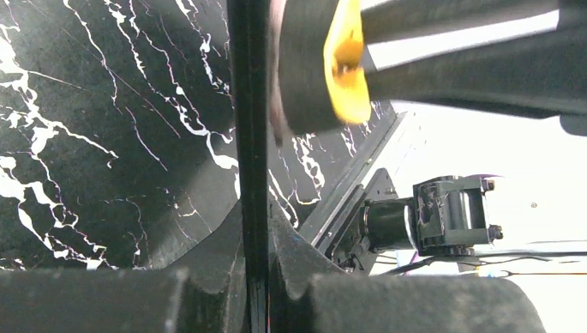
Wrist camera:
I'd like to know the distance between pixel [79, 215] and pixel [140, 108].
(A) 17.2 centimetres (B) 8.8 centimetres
(B)
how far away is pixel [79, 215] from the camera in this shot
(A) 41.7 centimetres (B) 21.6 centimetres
(B)
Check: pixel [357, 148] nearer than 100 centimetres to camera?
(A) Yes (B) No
(A)
